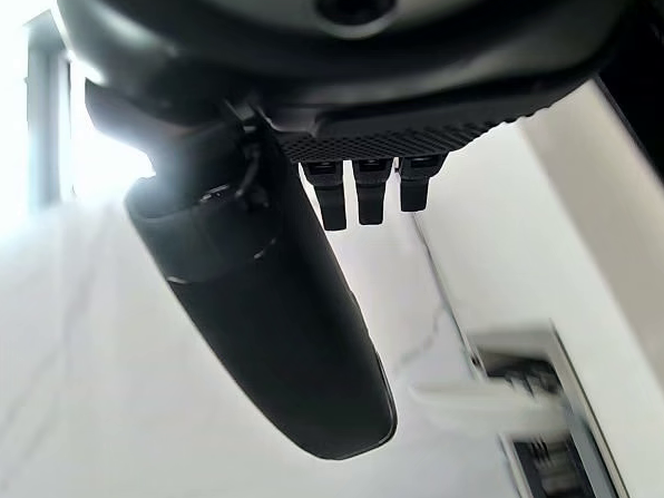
The image puts pixel 409,309 at a depth of 65.1 cm.
Pixel 634,240 appears at a camera distance of 13.9 cm.
Checking pixel 574,255 against pixel 595,411, the one with less depth is pixel 574,255.
In camera coordinates, pixel 290,373 has a depth of 6.9 cm.
Depth comparison of pixel 614,144 and pixel 255,390: the farther is pixel 614,144.
In the real scene, pixel 574,255 and pixel 614,144 are separated by 5.2 cm, point to point.
